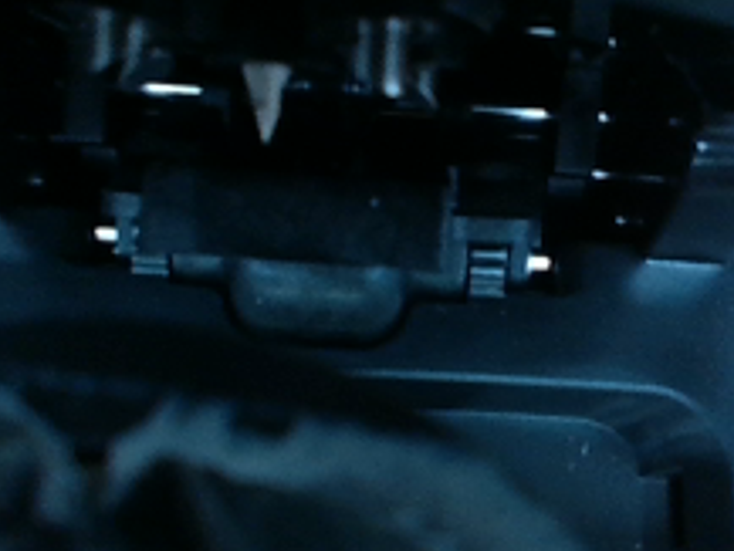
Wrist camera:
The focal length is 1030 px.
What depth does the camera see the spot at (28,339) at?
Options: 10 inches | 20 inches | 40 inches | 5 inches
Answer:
5 inches
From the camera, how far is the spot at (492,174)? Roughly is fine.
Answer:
5 inches
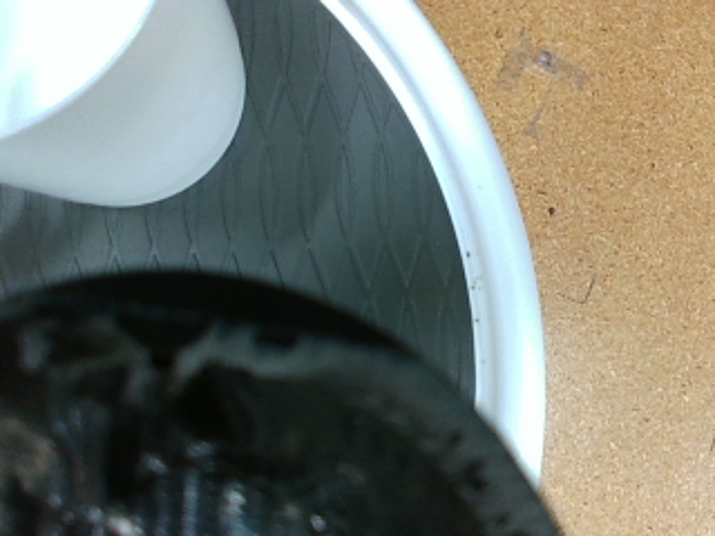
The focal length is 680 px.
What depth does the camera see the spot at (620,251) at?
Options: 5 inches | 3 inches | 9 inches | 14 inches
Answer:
14 inches
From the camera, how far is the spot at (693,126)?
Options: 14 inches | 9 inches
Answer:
14 inches
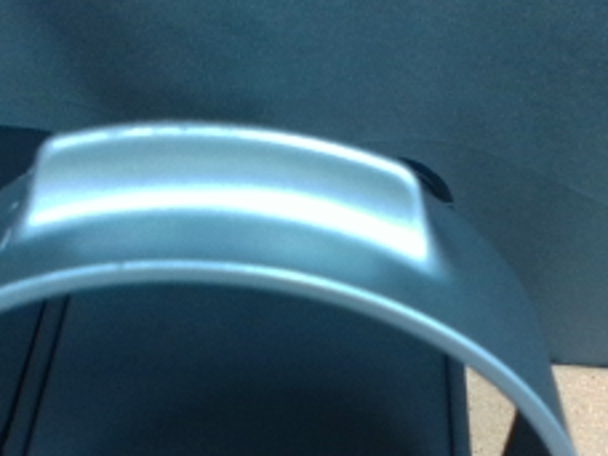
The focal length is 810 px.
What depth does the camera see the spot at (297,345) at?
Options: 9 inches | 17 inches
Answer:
9 inches
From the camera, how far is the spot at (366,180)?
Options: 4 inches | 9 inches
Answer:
4 inches
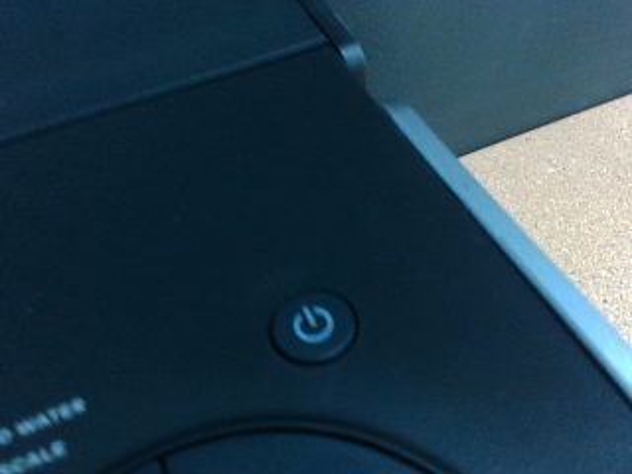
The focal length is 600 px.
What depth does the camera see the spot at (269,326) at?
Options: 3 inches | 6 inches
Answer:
3 inches
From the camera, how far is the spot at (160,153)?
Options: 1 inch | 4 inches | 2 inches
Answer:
4 inches
